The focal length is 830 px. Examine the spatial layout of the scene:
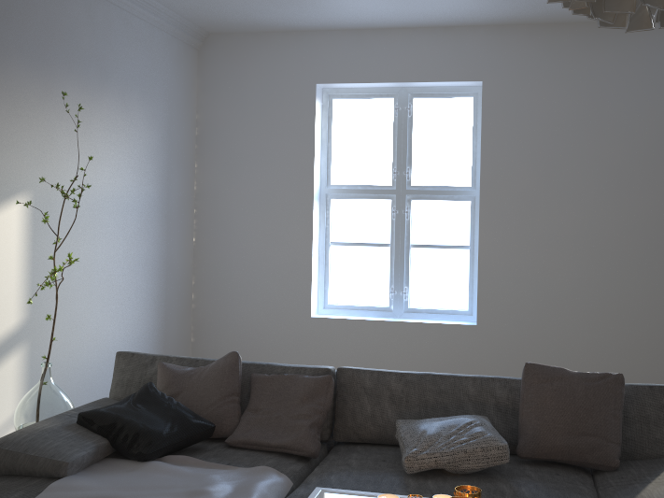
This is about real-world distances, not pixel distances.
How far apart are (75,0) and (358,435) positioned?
282cm

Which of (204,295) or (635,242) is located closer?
(635,242)

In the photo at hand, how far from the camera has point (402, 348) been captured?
5.95 meters

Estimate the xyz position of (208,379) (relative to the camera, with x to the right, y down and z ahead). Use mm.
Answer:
(-550, 582, 3712)

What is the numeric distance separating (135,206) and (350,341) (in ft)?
5.99

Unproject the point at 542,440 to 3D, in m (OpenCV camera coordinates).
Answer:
(0.83, 0.76, 3.30)

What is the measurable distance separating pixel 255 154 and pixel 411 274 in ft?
4.80

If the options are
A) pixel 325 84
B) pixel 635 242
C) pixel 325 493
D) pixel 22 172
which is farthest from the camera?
pixel 325 84

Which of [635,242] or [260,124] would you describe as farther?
[260,124]

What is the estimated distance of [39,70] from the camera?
13.9 feet

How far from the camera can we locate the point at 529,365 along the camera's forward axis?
11.4 feet

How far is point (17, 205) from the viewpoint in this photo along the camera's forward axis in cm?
410

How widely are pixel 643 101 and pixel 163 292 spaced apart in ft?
11.6

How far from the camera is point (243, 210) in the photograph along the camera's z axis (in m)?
6.20

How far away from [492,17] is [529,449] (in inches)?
127

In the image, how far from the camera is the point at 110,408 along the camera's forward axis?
339cm

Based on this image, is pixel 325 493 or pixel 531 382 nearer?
pixel 325 493

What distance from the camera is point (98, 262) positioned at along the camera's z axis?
490 cm

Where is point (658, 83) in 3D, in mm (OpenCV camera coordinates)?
(2188, -1106, 5506)

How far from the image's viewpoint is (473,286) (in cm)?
605

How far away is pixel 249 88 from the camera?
6159mm

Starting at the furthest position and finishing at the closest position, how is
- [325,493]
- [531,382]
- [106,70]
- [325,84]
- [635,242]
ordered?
[325,84], [635,242], [106,70], [531,382], [325,493]

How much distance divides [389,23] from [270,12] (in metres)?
0.85
